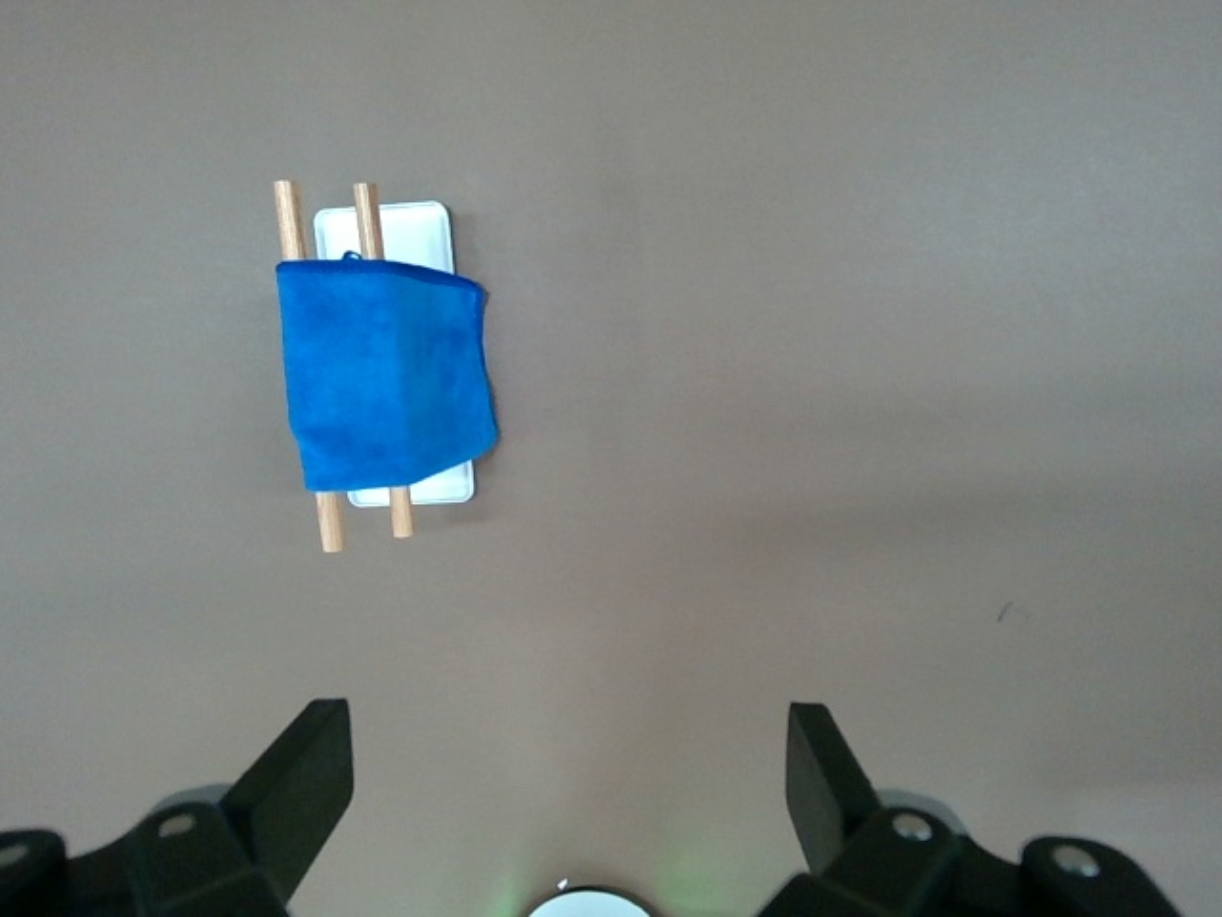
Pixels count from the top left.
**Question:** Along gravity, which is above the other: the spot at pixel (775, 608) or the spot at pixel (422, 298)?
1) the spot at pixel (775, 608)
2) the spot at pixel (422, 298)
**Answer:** 2)

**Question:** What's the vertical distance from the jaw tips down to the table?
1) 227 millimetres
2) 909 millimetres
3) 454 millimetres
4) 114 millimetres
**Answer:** 3)

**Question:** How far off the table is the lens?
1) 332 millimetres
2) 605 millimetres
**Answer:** 2)

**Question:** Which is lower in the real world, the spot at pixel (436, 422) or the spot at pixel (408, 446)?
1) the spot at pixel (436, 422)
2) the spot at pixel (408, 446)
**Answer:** 1)

